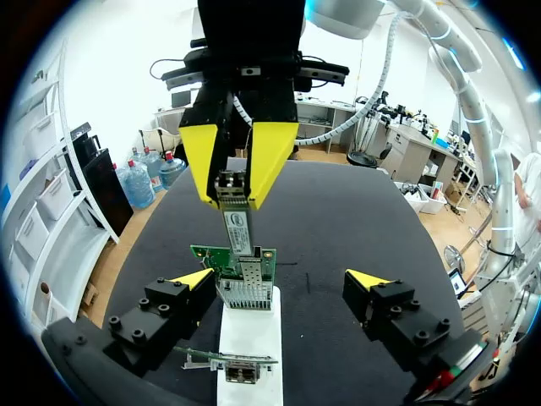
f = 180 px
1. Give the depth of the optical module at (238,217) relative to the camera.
99 millimeters.
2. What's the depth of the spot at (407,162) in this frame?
1471 millimeters from the camera.
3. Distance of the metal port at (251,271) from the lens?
138 millimeters.
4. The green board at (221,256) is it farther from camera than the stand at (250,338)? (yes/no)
no
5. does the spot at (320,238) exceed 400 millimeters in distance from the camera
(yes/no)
no
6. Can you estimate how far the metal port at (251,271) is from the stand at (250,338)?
Around 123 millimeters.
